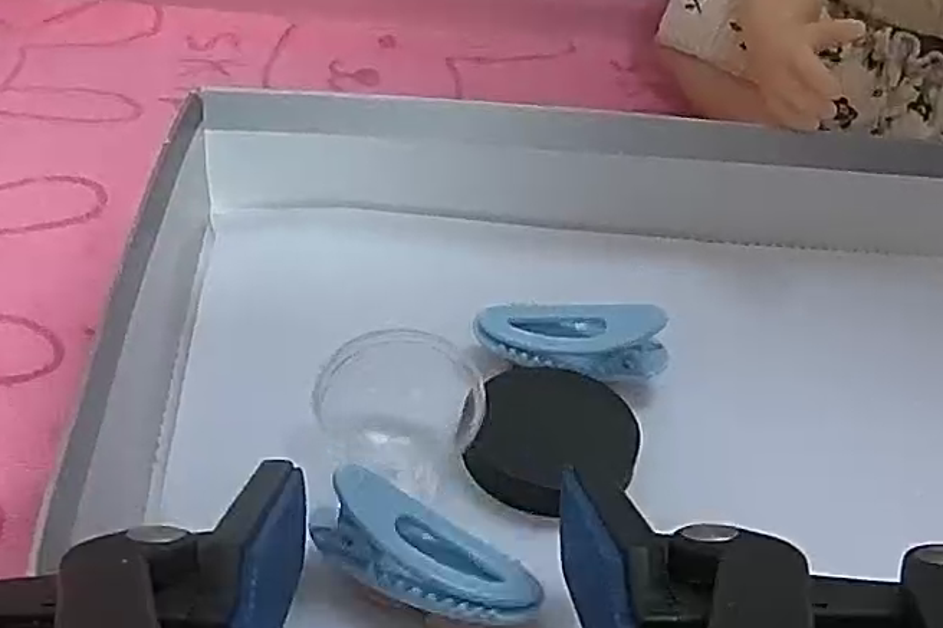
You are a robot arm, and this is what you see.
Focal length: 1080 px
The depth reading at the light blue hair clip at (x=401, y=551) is 16 cm.
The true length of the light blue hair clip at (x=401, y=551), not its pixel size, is 3 cm.
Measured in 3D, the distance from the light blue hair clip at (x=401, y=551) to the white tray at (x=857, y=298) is 14 cm.
